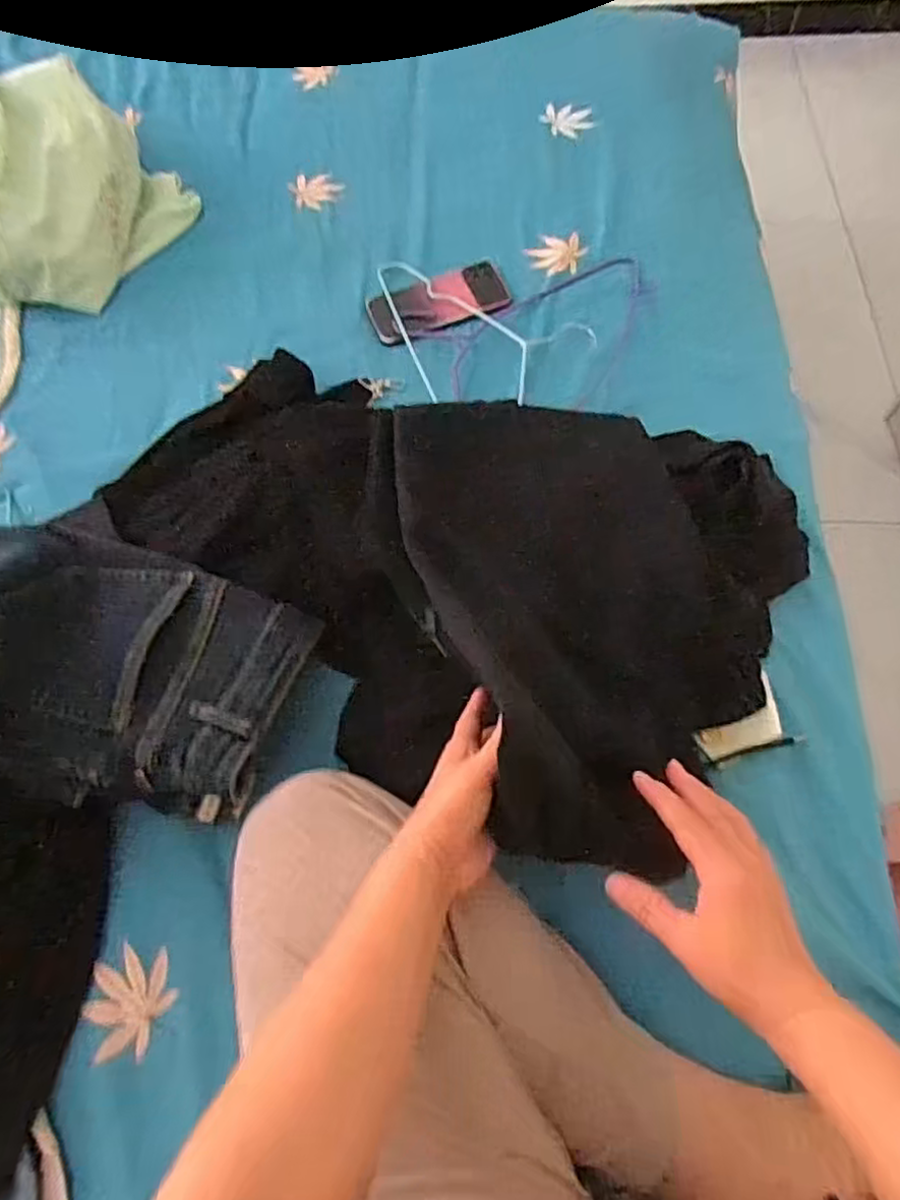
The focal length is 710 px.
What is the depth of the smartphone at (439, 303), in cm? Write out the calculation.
Opposite edges: (370, 323), (503, 278)
True size across the view ≈ 16.2 cm
Size in pixels = √((503 - 370)² + (323 - 278)²) = 140 px
Depth = focal length · true size / size in pixels = 710 · 16.2 / 140 = 82.2 cm
